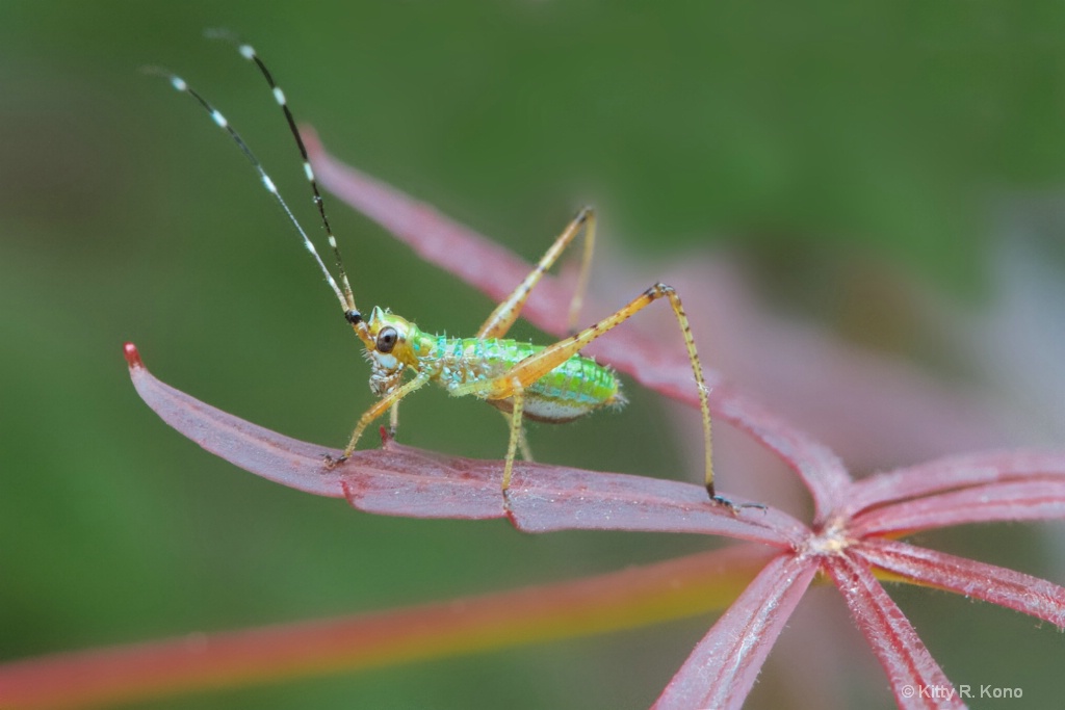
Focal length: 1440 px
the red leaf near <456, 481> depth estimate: 2.9 cm
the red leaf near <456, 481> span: 1.4 cm
